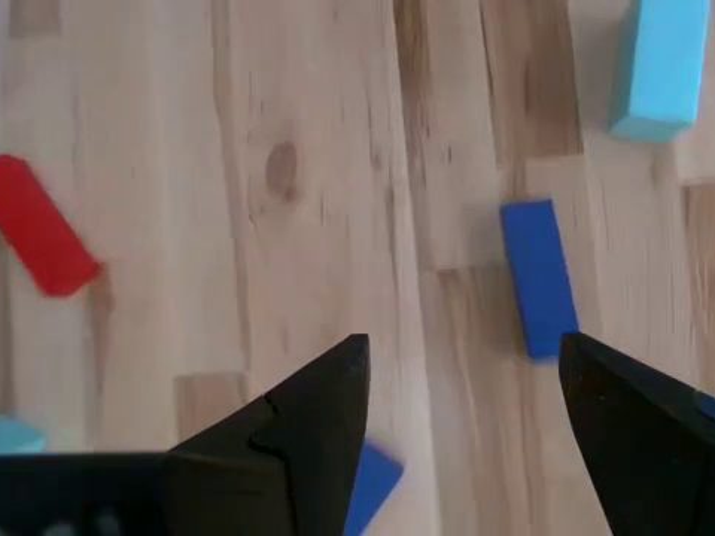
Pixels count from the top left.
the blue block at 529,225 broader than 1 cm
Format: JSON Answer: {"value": true}
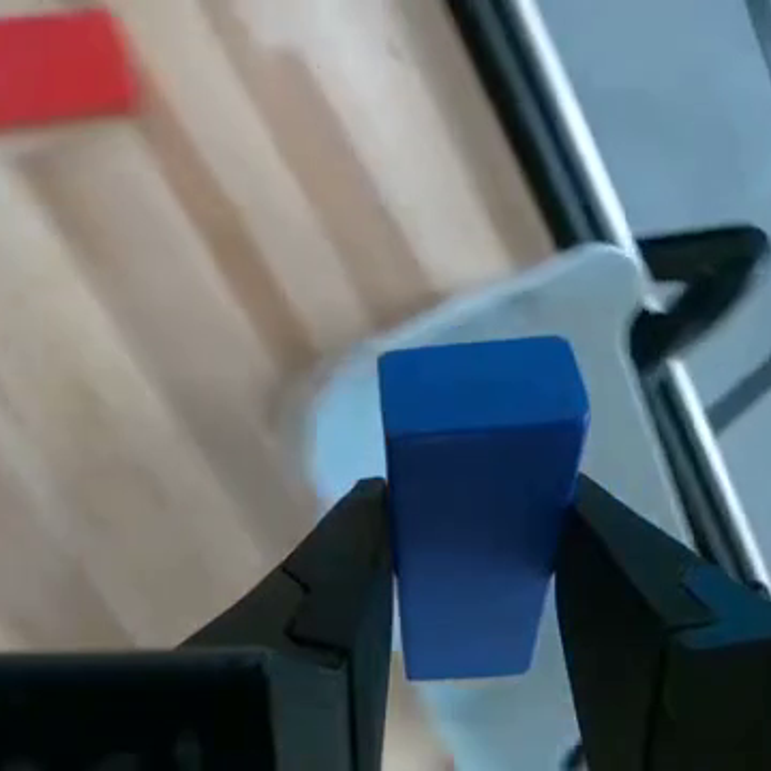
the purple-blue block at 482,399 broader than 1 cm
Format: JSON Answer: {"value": true}
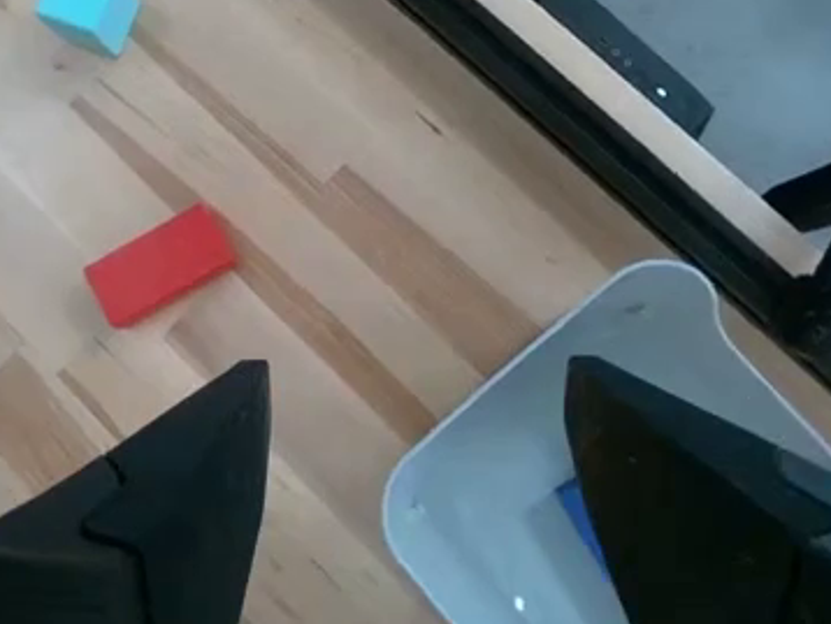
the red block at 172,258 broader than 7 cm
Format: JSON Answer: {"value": false}
